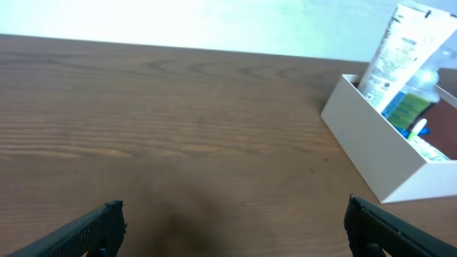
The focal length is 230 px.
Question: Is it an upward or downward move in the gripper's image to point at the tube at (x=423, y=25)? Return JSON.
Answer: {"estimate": "up"}

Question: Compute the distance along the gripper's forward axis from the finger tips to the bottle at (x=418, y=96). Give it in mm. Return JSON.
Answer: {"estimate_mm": 278}

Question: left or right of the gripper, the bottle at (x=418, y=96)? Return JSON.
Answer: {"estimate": "right"}

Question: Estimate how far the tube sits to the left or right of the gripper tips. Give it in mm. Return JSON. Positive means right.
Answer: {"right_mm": 248}

